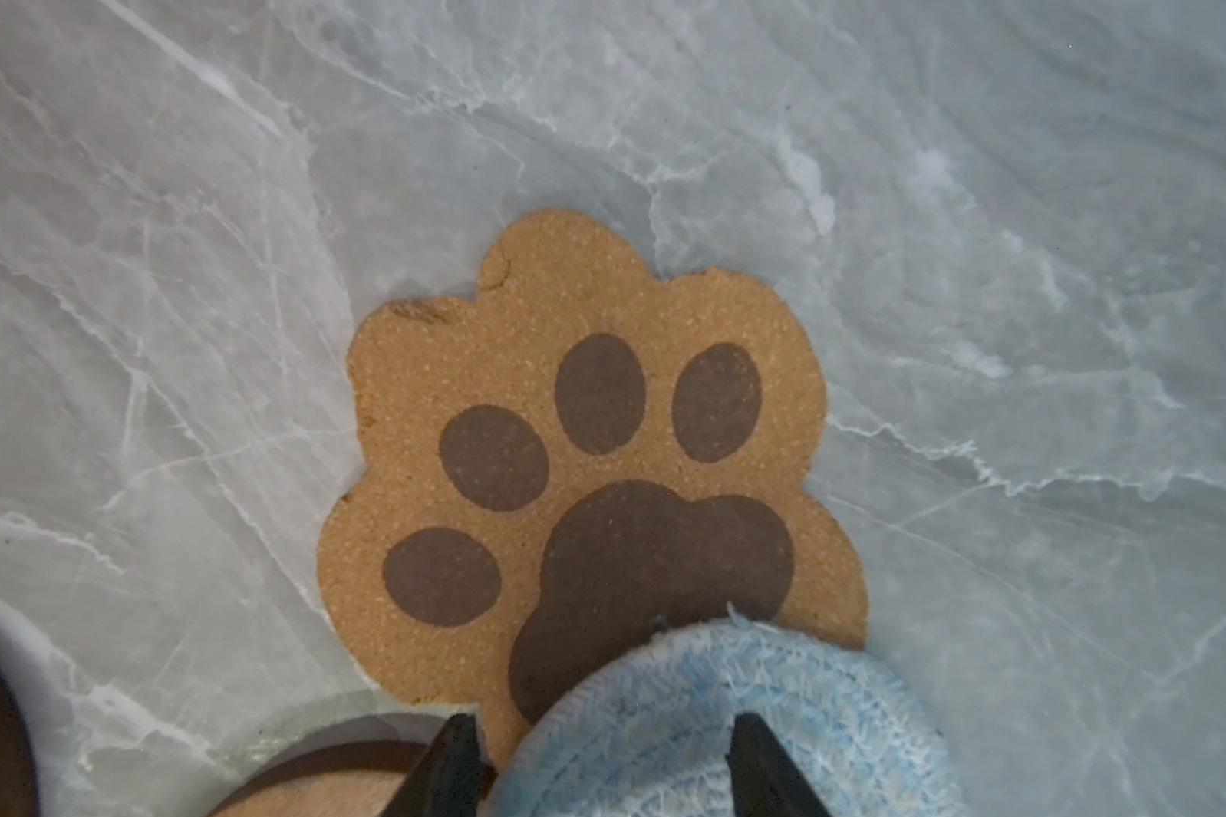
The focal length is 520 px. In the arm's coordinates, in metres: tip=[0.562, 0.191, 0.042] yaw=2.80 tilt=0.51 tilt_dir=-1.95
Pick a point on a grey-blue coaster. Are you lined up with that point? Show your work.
Grey-blue coaster: pixel (690, 804)
Where the gripper would land: (606, 717)
Error right in the image ≈ 0.017 m
Error up in the image ≈ -0.018 m
Image right, in the arm's axes = (cos(yaw), sin(yaw)) = (cos(2.80), sin(2.80)) = (-0.942, 0.335)
Image up, in the arm's axes = (-sin(yaw), cos(yaw)) = (-0.335, -0.942)
Move = error right × image right + error up × image up = 0.017 × (-0.942, 0.335) + (-0.018) × (-0.335, -0.942) = (-0.010, 0.023) m
Goal = tip + move = (0.562, 0.191) + (-0.010, 0.023) = (0.552, 0.214) m
Distance to move = √((-0.010)² + 0.023²) = 0.025 m
Lined up (within 0.02 m)? 0.025 ≥ 0.02, so no
